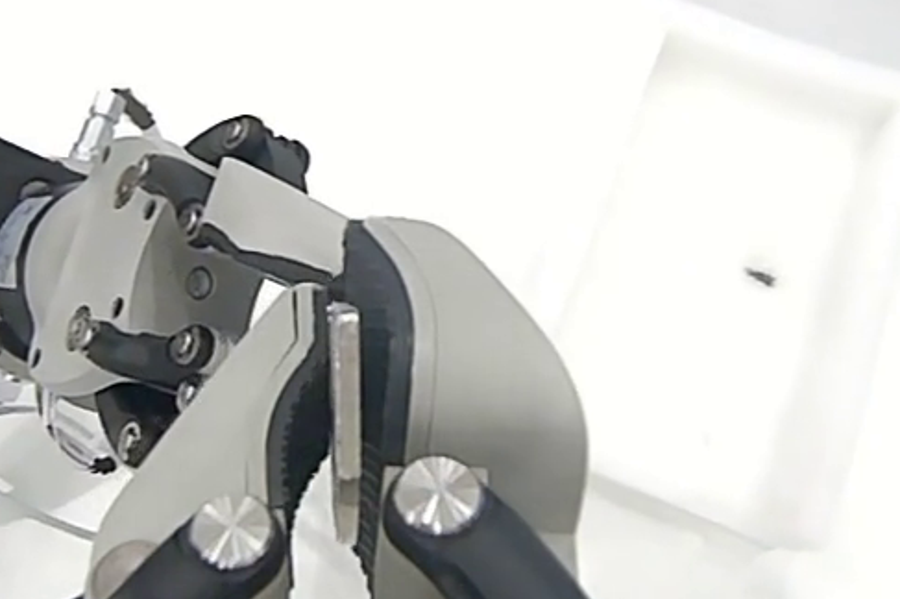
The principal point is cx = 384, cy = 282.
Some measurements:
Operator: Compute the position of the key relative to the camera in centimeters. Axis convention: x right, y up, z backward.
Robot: [-0.2, -1.6, -11.6]
